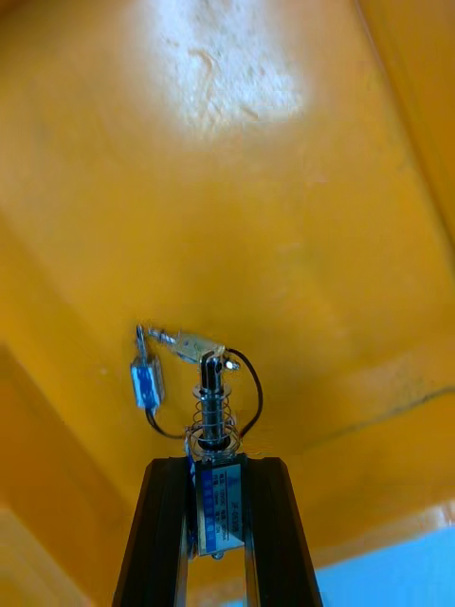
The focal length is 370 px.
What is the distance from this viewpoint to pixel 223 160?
0.201m

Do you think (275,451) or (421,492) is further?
(275,451)

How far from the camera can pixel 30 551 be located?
20.1 cm

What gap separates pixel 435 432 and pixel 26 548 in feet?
0.784

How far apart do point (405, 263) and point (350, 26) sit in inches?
4.95

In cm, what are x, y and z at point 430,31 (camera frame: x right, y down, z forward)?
(8.7, -10.8, 15.1)

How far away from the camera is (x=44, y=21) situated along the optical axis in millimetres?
184

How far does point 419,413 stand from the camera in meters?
0.233

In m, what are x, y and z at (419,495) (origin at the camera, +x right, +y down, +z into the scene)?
(0.103, 0.103, 0.189)

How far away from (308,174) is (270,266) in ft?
0.178

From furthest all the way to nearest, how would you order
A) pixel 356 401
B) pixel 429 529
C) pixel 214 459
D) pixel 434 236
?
pixel 356 401 → pixel 434 236 → pixel 429 529 → pixel 214 459

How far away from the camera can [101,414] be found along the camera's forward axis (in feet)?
0.820

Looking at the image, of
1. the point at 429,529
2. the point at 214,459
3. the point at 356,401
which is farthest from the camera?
the point at 356,401

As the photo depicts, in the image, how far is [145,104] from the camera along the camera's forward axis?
0.635 feet

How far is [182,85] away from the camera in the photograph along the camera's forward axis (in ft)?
0.625

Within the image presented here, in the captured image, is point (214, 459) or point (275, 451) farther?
point (275, 451)

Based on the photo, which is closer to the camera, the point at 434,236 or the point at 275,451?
the point at 434,236

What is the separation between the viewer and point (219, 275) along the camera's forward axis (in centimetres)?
21.9

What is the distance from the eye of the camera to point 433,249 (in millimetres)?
210

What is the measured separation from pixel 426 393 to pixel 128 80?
0.254m

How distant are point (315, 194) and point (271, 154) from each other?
0.032 meters

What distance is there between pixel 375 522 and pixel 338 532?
0.020 meters

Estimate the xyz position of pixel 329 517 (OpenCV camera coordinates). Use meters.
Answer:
(0.061, 0.122, 0.203)
